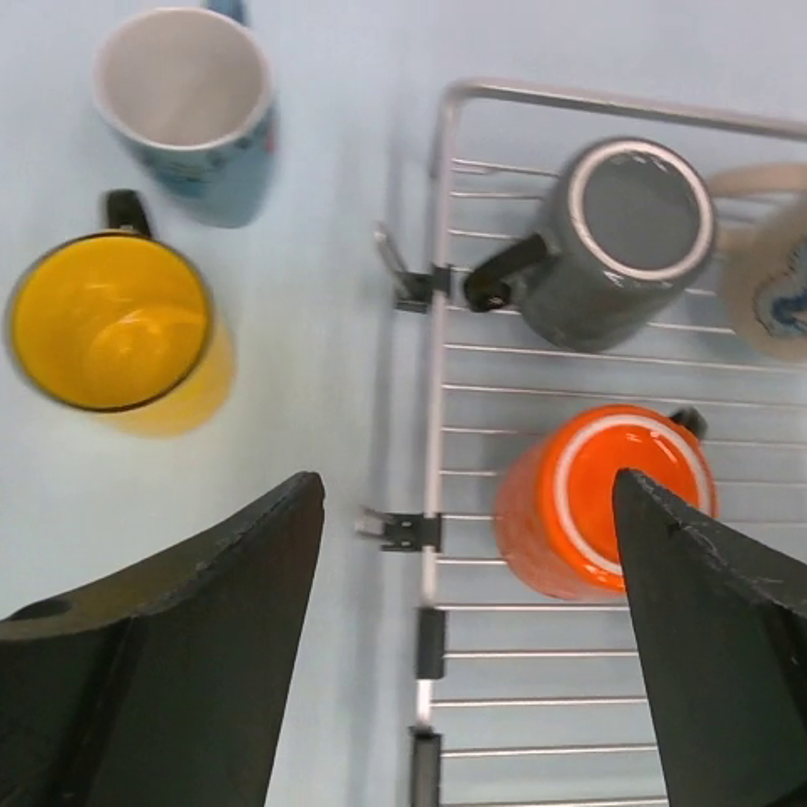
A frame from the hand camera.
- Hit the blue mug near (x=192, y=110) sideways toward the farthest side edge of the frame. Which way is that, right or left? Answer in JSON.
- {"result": "right"}
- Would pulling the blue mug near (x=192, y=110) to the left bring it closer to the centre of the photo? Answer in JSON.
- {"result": "no"}
